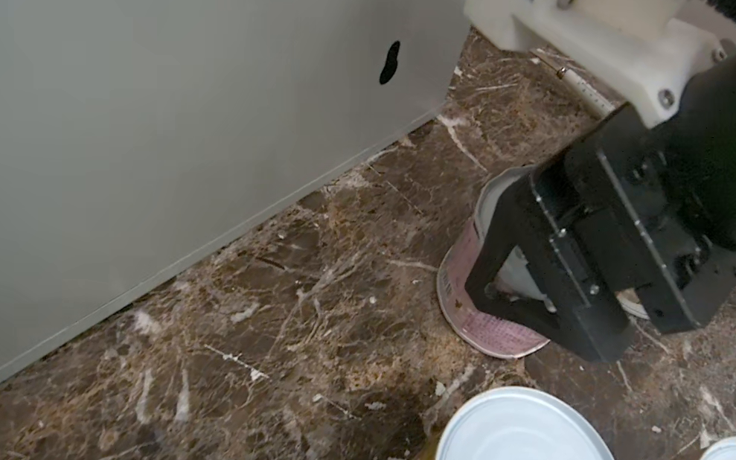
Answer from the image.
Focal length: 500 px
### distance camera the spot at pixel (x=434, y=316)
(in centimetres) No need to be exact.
around 27 cm

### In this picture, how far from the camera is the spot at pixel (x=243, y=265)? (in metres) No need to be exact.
around 0.27 m

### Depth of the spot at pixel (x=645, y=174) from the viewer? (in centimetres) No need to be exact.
around 15 cm

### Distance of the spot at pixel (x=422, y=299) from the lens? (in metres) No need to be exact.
around 0.28 m

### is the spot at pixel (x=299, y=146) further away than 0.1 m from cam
yep

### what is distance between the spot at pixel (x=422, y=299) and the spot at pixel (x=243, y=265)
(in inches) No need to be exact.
around 4 in

